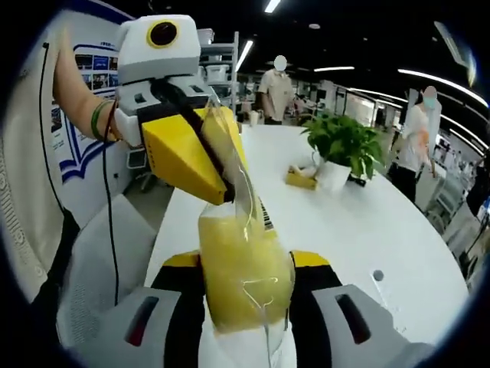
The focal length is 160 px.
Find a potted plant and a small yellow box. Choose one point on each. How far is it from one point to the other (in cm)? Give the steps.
Potted plant: pixel (347, 146), depth ≈ 49.7 cm
Small yellow box: pixel (293, 179), depth ≈ 64.7 cm
Gap in the image plane ≈ 21.5 cm
Depth gap = 64.7 - 49.7 = 15.0 cm
Total distance = √(gap in the image plane² + depth gap²) = √(21.5² + 15.0²) = 26.2 cm
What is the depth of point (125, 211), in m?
0.327
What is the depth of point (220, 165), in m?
0.061
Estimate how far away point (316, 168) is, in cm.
66.0
